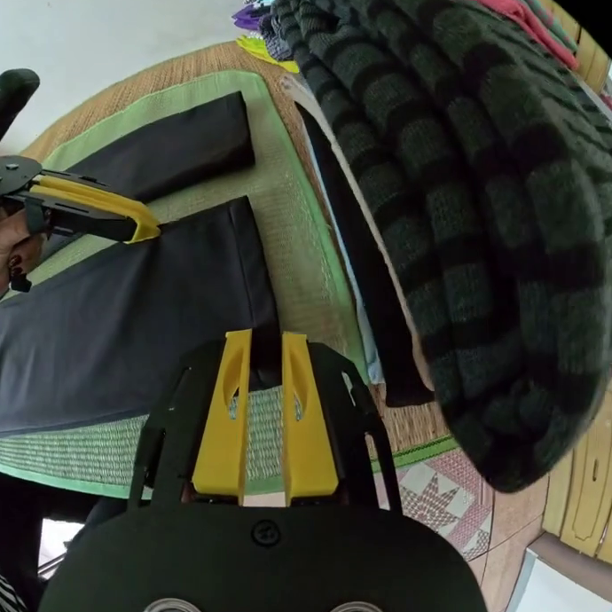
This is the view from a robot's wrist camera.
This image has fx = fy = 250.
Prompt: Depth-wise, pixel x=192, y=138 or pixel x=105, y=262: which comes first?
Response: Going with pixel x=105, y=262.

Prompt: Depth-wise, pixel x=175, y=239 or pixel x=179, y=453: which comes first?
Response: Going with pixel x=179, y=453.

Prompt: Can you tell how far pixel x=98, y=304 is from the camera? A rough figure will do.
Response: 0.19m.

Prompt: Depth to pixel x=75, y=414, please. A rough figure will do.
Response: Roughly 0.16m.

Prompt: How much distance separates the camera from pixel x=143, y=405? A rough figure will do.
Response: Looks like 0.16m.

